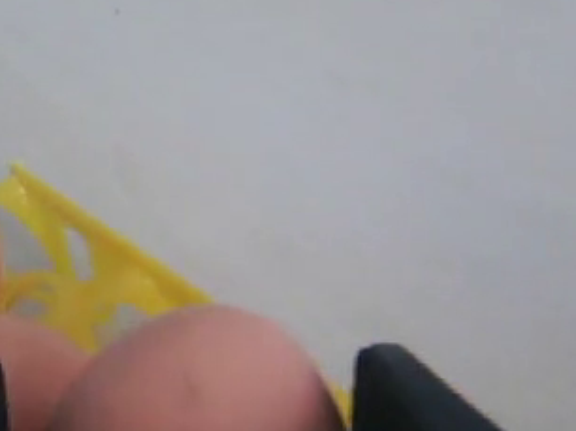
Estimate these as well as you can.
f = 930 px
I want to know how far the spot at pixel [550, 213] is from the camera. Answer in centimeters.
23.5
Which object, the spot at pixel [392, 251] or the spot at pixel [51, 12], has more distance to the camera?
spot at pixel [51, 12]
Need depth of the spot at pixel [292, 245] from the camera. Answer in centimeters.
23.8
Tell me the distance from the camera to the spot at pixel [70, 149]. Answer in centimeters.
27.2
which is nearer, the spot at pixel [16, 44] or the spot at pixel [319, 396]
spot at pixel [319, 396]
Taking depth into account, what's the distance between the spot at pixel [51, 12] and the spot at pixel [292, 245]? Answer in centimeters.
14.1
